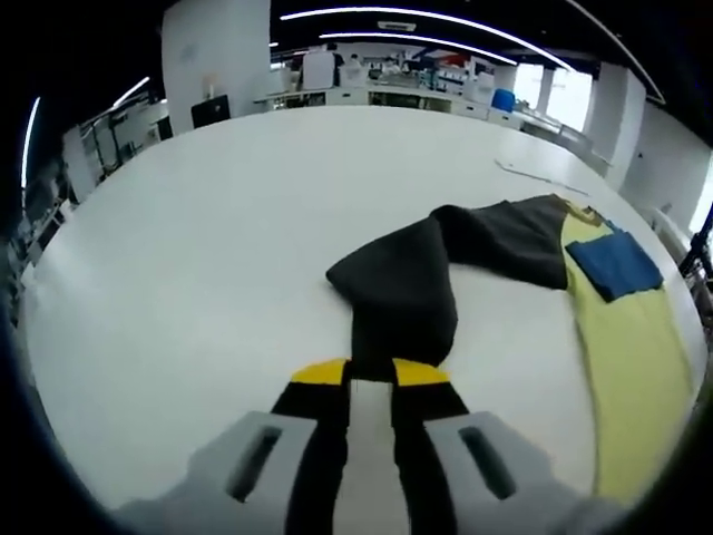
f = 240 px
camera distance the thin pale strip at column 540, row 177 minus the round white table at column 224, row 200 ... 108 mm.
more remote of pixel column 169, row 226 and pixel column 494, row 348 ... Pixel column 169, row 226.
camera-to-pixel column 248, row 101 distance ... 1793 mm.
sensor-to-pixel column 495, row 239 distance ... 182 mm.
